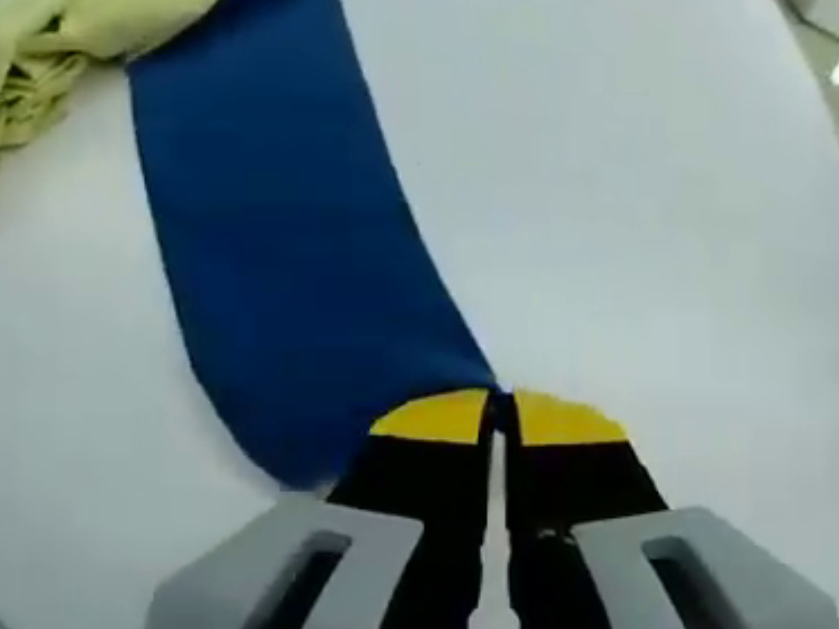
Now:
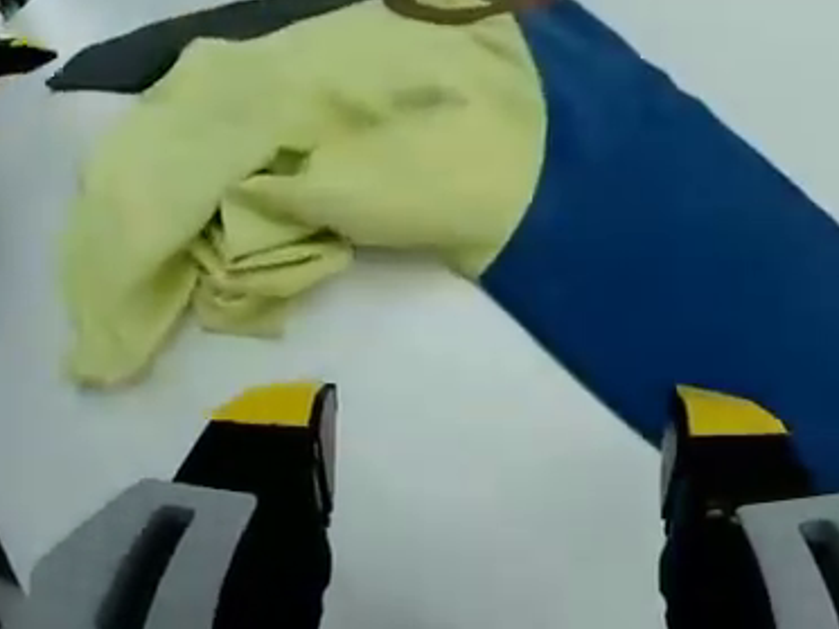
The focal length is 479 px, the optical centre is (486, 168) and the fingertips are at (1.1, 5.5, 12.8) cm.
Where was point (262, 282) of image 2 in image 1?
[50, 87]
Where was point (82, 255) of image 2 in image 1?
out of view
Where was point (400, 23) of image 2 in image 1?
out of view
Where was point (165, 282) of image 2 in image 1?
out of view
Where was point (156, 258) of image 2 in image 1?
out of view
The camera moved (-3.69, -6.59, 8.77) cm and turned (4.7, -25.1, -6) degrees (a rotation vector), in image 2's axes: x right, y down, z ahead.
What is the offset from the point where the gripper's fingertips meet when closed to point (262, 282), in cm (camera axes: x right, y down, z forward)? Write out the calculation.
Same point in image 1: (50, 87)
Lens distortion: too large to triangulate
Depth by eye ≈ 16.3 cm
Right of the camera ≈ -8.4 cm
Down from the camera ≈ 4.3 cm
From the fingertips = (right, down, depth) − fingertips = (-8.4, 4.3, 16.3) − (1.1, 5.5, 12.8) = (-9.5, -1.2, 3.5) cm
Would closing now pinch that exact spot? no
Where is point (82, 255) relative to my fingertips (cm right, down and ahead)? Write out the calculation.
Same point in image 1: out of view, so can't triangulate
Depth by eye ≈ 15.3 cm
Right of the camera ≈ -17.9 cm
Down from the camera ≈ 3.8 cm
From the fingertips = (right, down, depth) − fingertips = (-17.9, 3.8, 15.3) − (1.1, 5.5, 12.8) = (-19.0, -1.7, 2.5) cm
Would closing now pinch that exact spot? no
